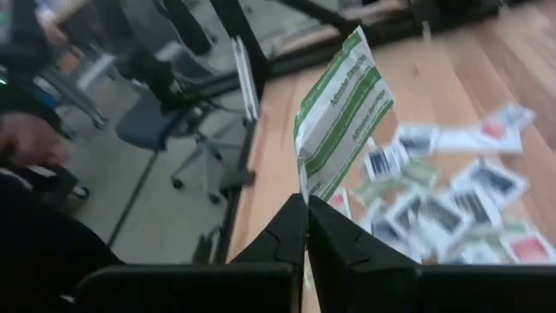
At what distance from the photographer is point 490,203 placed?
0.885ft

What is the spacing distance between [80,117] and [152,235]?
267.3 centimetres

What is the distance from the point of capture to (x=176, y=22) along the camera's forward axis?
1.217m

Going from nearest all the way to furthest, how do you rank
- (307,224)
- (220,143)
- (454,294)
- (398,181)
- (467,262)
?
(454,294) < (307,224) < (467,262) < (398,181) < (220,143)

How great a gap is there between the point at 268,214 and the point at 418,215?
18.1cm

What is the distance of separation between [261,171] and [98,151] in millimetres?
2848

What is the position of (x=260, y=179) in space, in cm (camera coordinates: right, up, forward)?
(-2.7, -3.3, 42.1)

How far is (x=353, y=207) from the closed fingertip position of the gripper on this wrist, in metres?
0.237

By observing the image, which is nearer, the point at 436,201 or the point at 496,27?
the point at 436,201

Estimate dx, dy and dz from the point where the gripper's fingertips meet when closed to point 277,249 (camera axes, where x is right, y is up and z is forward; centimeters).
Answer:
(-1.1, -0.2, -4.5)

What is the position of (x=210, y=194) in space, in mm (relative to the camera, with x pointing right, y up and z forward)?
(-399, -218, 1667)

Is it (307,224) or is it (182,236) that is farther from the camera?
(182,236)

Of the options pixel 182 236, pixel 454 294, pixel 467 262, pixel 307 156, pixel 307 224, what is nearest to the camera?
pixel 454 294

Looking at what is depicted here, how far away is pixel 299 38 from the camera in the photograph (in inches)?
24.51

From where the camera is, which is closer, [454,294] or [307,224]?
[454,294]

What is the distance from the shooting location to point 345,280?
6.1cm

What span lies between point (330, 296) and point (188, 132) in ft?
4.722

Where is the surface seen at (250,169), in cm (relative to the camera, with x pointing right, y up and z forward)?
(-4.3, -1.8, 44.5)

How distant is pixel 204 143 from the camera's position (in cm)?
180.3

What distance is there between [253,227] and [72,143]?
11.852ft

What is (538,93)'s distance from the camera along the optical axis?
0.326m

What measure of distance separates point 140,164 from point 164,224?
778 mm

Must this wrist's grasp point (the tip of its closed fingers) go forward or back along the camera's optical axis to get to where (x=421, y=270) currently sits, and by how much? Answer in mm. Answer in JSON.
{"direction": "back", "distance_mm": 74}

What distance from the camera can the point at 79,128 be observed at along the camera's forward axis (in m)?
3.343

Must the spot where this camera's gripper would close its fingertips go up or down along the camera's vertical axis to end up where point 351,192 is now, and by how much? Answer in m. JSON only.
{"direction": "down", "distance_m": 0.024}

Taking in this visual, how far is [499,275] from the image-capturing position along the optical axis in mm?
35

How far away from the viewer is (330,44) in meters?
0.552
